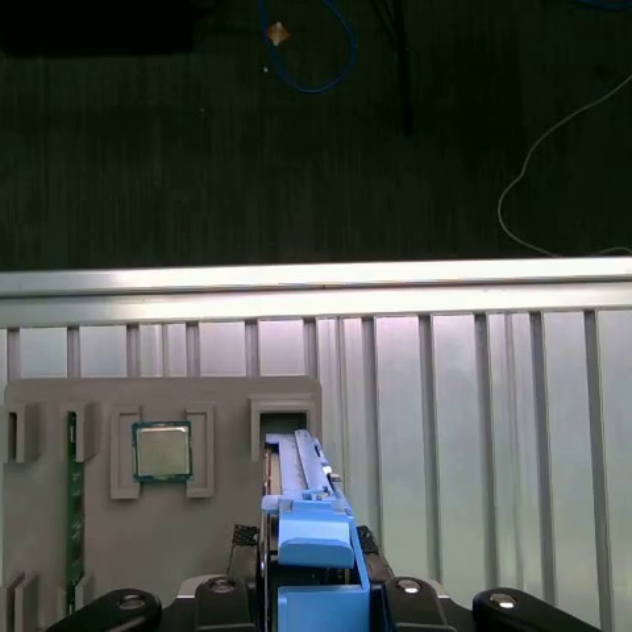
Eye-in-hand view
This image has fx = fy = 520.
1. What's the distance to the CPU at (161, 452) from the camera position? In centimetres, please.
32.4
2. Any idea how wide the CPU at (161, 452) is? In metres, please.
0.035
